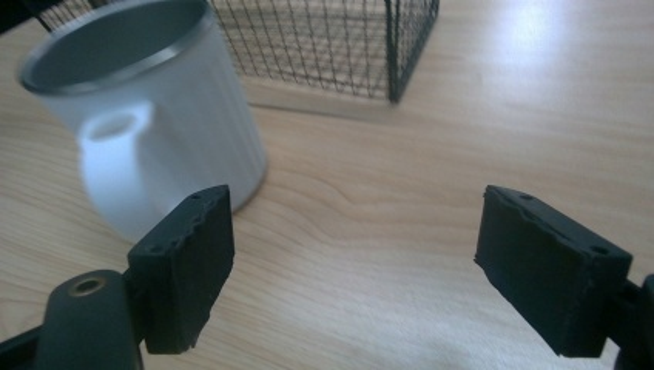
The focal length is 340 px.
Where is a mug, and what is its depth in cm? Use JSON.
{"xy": [130, 74], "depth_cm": 12.4}
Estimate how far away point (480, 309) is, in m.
0.150
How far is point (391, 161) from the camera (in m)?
0.212
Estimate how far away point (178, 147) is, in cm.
14.5
